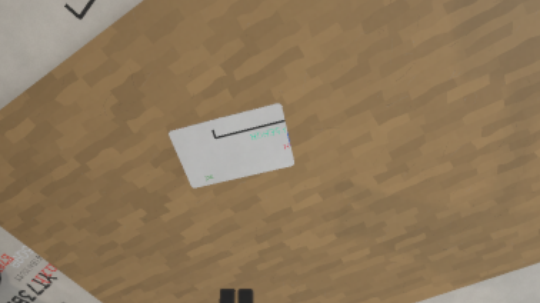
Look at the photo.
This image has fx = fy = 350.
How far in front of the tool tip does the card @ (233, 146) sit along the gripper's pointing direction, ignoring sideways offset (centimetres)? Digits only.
14.3
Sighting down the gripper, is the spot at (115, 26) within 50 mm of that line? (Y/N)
N
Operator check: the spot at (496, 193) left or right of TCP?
right
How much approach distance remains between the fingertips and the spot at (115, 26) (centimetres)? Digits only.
14.0
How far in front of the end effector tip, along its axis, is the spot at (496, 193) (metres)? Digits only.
0.146
